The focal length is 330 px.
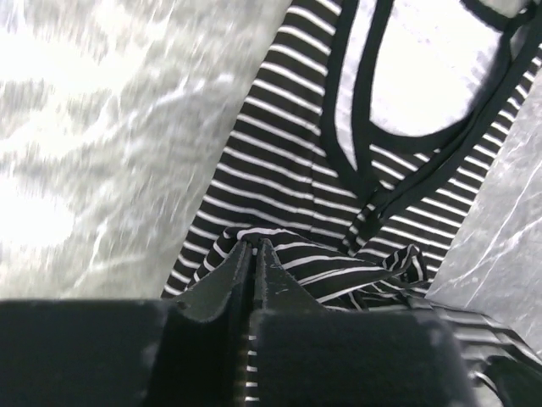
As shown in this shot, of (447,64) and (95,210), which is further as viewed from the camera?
(447,64)

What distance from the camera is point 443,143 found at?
0.786 ft

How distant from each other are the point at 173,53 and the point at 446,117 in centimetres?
18.9

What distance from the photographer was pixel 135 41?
0.505ft

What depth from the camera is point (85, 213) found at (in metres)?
0.166

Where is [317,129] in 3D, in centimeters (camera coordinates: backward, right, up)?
(-19.6, 2.8, 4.5)

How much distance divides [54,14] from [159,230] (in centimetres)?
10.9

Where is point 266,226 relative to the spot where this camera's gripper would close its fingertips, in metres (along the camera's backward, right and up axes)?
(-0.049, 0.004, 0.005)

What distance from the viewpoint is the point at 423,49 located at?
0.697 feet

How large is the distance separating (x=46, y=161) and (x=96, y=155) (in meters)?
0.022

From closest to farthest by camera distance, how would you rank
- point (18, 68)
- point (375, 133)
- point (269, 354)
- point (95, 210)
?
1. point (269, 354)
2. point (18, 68)
3. point (95, 210)
4. point (375, 133)

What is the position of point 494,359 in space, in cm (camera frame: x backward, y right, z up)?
(-18.7, 12.8, -8.8)

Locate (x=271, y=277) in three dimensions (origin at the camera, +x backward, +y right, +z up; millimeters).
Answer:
(-96, 0, -21)

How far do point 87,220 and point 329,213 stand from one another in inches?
5.52

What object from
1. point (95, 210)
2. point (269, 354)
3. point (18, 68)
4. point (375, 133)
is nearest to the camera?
point (269, 354)

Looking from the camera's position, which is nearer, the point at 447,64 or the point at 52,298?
the point at 52,298

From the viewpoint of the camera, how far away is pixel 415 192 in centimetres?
23.8

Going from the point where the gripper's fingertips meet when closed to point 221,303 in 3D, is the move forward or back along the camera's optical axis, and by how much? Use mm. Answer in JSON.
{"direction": "back", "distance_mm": 73}

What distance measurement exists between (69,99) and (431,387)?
174mm

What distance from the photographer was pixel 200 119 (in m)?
0.174

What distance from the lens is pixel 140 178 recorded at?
0.171m

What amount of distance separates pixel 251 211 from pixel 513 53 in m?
0.225

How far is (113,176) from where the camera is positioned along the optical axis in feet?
0.546

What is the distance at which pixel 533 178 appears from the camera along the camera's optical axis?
0.291 meters

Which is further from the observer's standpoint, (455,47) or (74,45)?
(455,47)

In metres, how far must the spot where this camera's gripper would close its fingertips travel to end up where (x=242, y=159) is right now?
0.056

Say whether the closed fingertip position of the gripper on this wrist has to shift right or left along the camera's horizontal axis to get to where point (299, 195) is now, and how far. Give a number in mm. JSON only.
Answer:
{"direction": "right", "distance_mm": 24}
